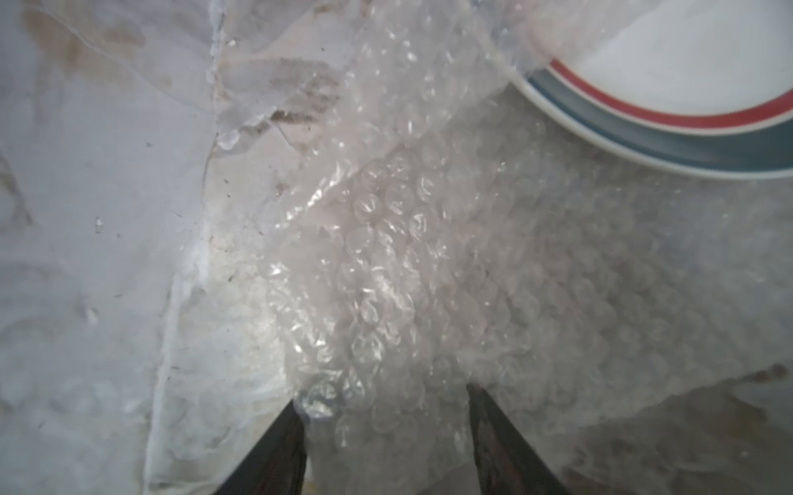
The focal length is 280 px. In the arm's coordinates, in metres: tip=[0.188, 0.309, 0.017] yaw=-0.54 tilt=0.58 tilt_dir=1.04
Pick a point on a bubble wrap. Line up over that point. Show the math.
Bubble wrap: at (538, 272)
Where the gripper would land: (392, 403)
Offset right in the picture ≈ 0.051 m
Offset up in the picture ≈ 0.043 m
Picture right, in the arm's axes = (cos(yaw), sin(yaw)) = (cos(-0.54), sin(-0.54)) = (0.858, -0.514)
Picture up, in the arm's axes = (-sin(yaw), cos(yaw)) = (0.514, 0.858)
Move = offset right × picture right + offset up × picture up = 0.051 × (0.858, -0.514) + 0.043 × (0.514, 0.858) = (0.066, 0.011) m
Goal = tip + move = (0.188, 0.309) + (0.066, 0.011) = (0.254, 0.320) m
Distance to move = √(0.066² + 0.011²) = 0.067 m
Lined up to begin with (within 0.02 m)? 0.067 ≥ 0.02, so no
